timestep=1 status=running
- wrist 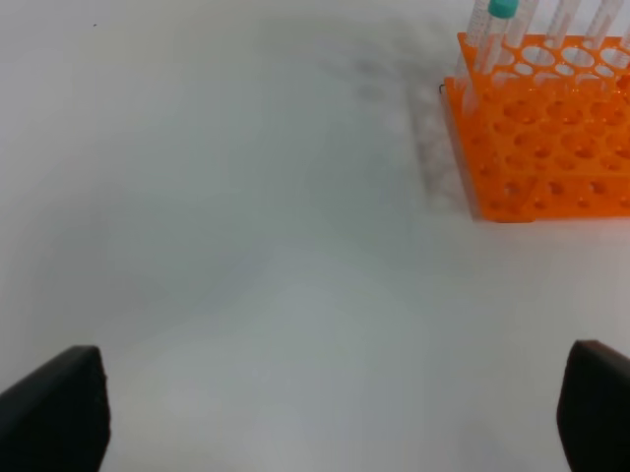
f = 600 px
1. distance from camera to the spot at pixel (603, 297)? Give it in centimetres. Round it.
41 cm
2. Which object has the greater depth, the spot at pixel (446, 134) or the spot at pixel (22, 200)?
The spot at pixel (446, 134)
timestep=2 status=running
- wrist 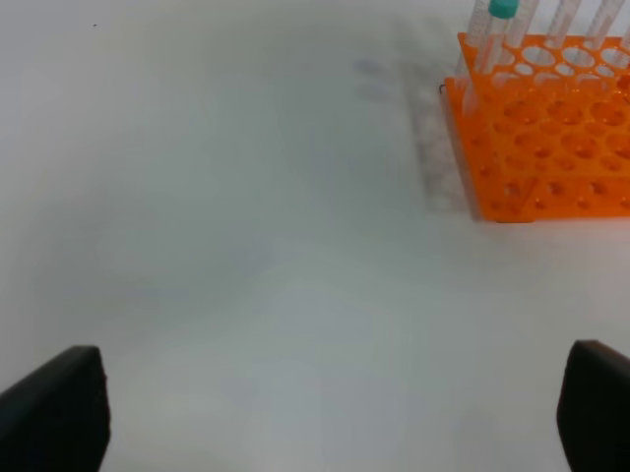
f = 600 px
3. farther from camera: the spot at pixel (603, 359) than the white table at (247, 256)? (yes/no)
No
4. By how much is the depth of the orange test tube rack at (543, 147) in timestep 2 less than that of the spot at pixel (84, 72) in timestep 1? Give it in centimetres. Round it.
8 cm
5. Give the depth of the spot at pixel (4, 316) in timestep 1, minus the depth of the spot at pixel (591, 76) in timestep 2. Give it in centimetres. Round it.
-11 cm
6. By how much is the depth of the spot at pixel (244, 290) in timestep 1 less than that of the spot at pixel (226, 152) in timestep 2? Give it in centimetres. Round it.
8 cm
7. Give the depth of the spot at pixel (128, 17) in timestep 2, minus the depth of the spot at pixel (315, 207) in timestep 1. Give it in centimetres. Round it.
12 cm
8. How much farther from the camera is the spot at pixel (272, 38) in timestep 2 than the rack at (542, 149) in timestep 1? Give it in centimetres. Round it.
13 cm
